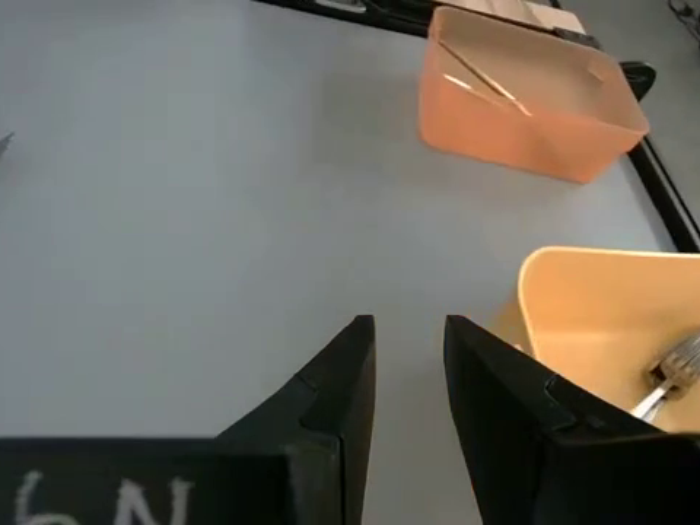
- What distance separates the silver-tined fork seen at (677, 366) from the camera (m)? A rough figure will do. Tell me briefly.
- Along the camera's viewing axis, the silver-tined fork seen at (677, 366) is 0.30 m out.
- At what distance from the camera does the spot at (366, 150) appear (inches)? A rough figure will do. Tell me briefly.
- The camera sees the spot at (366, 150) at a depth of 15 in.
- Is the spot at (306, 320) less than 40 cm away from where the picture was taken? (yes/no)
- Yes
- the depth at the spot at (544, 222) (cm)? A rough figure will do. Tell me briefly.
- The spot at (544, 222) lies at roughly 38 cm from the camera.
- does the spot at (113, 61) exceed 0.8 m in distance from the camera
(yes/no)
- No
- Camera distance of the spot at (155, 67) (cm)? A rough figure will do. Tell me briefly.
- The spot at (155, 67) appears at a camera distance of 39 cm.
